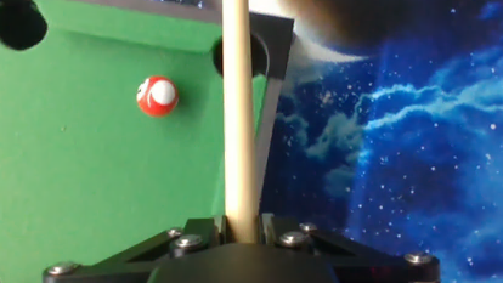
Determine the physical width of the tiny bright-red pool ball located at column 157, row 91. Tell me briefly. That'd be about 2.4cm.
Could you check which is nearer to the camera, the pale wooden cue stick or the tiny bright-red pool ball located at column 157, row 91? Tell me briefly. The pale wooden cue stick is closer to the camera.
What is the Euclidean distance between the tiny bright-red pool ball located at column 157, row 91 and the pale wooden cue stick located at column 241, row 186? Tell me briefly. I'd say 17.3cm.
